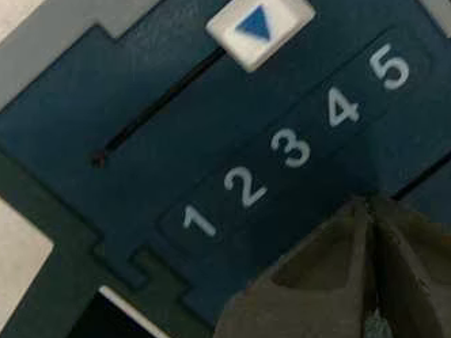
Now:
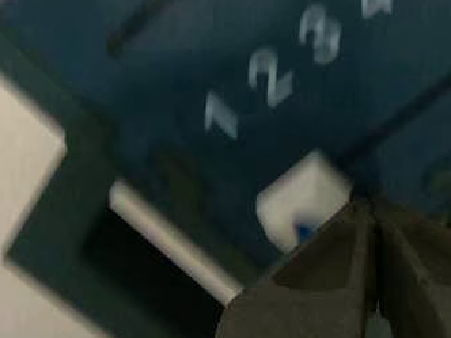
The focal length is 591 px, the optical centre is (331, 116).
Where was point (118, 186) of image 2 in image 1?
[104, 283]
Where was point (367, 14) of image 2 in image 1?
[334, 122]
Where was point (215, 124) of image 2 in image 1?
[194, 224]
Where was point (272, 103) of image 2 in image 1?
[247, 203]
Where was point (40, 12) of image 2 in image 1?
[28, 130]
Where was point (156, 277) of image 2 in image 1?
out of view
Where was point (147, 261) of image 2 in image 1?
out of view
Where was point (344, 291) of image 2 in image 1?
on the gripper
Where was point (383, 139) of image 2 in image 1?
hidden
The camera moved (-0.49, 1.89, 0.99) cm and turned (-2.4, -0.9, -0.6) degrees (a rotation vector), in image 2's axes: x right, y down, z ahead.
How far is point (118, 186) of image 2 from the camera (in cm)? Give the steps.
Match in image 1: (104, 283)
Lens distortion: small
With the camera's turn undone = (104, 283) rotated by (2.4, 0.9, 0.6) degrees = (115, 253)
Shift in y = 253 - 186 = 67 px
Pixels from centre = 253 - 116 = 137 px
Depth = (focal length * move down - pixels from centre * move ahead) / shift = (591 * 1.89 - 137 * 0.99) / 67 = (1116.99 - 135.63) / 67 = 981.36 / 67 = 14.6 cm
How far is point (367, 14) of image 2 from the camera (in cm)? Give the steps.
Match in image 1: (334, 122)
Lens distortion: small
With the camera's turn undone = (334, 122) rotated by (2.4, 0.9, 0.6) degrees = (343, 97)
Shift in y = 97 - 14 = 83 px
Pixels from centre = 97 - 116 = -19 px
Depth = (focal length * move down - pixels from centre * move ahead) / shift = (591 * 1.89 - (-19) * 0.99) / 83 = (1116.99 - (-18.81)) / 83 = 1135.8 / 83 = 13.7 cm
